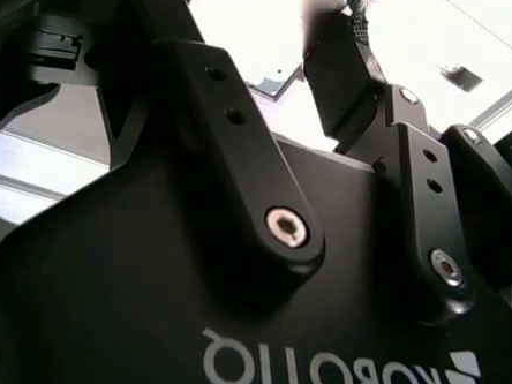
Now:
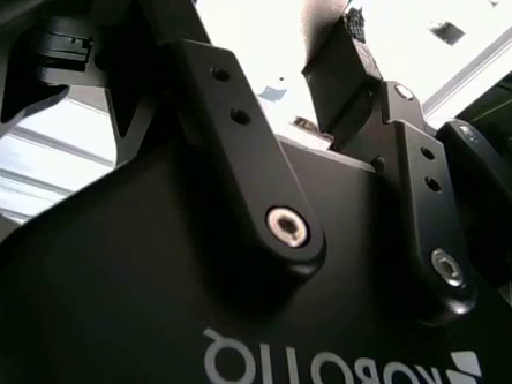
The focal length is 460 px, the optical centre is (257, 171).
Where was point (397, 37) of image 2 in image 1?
[409, 83]
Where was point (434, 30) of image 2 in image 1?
[447, 75]
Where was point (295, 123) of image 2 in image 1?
hidden
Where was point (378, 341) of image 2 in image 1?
on the gripper
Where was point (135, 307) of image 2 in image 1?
on the gripper
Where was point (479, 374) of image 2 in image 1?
on the gripper
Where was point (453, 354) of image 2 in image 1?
on the gripper
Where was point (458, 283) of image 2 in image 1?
on the gripper
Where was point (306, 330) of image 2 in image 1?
on the gripper
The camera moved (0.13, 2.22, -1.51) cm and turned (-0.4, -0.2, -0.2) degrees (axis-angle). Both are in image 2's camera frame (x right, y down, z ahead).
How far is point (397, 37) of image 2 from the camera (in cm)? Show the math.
Match in image 1: (409, 83)
Lens distortion: small
Corrected for the turn = (409, 83) rotated by (0.4, 0.2, 0.2) degrees = (411, 80)
Shift in y = 80 - 37 = 43 px
Pixels from centre = 80 - 171 = -91 px
Depth = (focal length * move down - pixels from centre * move ahead) / shift = (460 * 2.22 - (-91) * (-1.51)) / 43 = (1021.2 - 137.41) / 43 = 883.79 / 43 = 20.6 cm
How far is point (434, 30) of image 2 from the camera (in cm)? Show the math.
Match in image 1: (447, 75)
Lens distortion: small
Corrected for the turn = (447, 75) rotated by (0.4, 0.2, 0.2) degrees = (450, 72)
Shift in y = 72 - 30 = 42 px
Pixels from centre = 72 - 171 = -99 px
Depth = (focal length * move down - pixels from centre * move ahead) / shift = (460 * 2.22 - (-99) * (-1.51)) / 42 = (1021.2 - 149.49) / 42 = 871.71 / 42 = 20.8 cm
